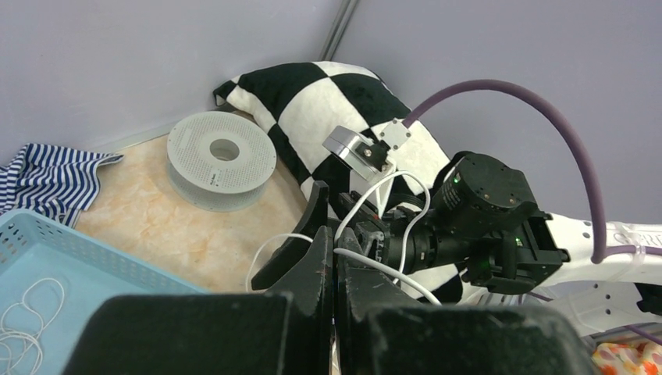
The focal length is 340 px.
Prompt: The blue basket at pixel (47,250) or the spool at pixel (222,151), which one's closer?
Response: blue basket

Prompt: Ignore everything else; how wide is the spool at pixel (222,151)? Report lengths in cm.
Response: 19

